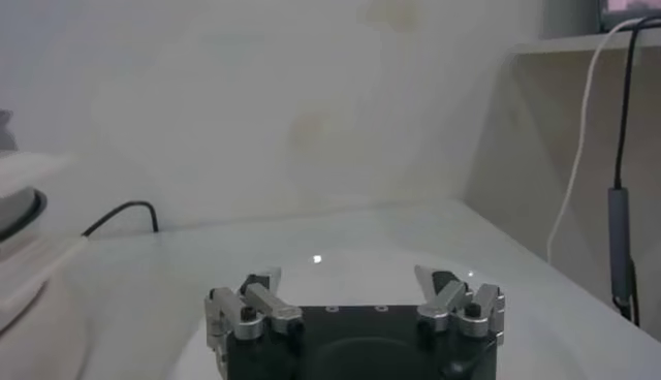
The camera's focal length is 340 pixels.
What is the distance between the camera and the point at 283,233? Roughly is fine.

53 centimeters

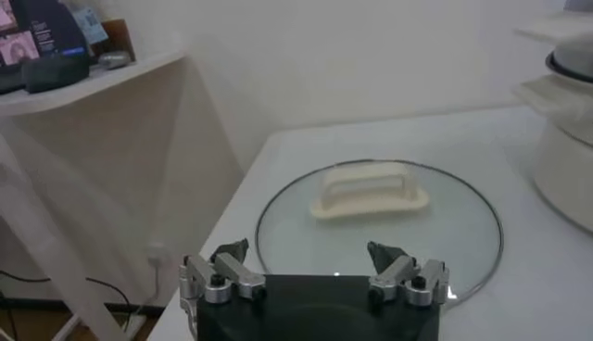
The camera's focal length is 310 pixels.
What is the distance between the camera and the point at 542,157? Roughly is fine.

34 centimeters

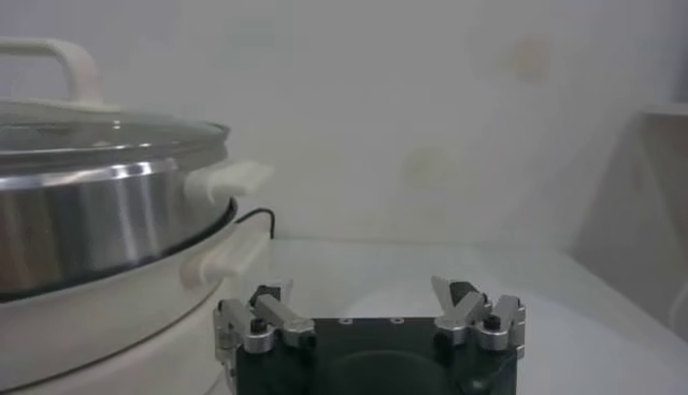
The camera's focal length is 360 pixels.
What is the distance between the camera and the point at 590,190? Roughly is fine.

63 centimeters

